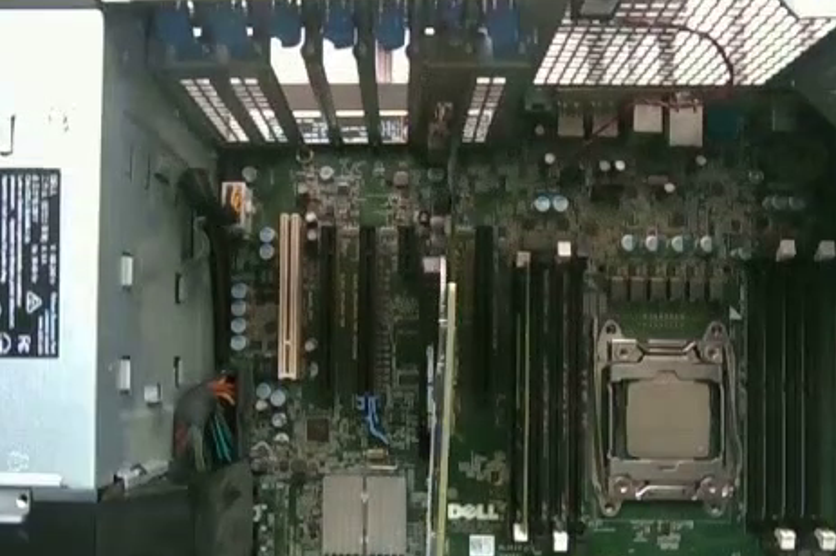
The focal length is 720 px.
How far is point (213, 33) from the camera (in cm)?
26.9
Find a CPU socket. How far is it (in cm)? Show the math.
Pixel: (665, 444)
Edges: (666, 340), (666, 500)
Apparent size = 500 - 340 = 160 px
Real size ~ 8.4 cm
Depth = focal length * real size / apparent size = 720 * 8.4 / 160 = 37.8 cm
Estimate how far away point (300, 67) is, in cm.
28.5
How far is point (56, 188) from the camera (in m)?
0.24
